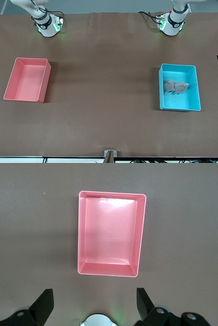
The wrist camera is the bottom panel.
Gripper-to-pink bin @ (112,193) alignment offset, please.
0.045 metres to the right and 0.184 metres up

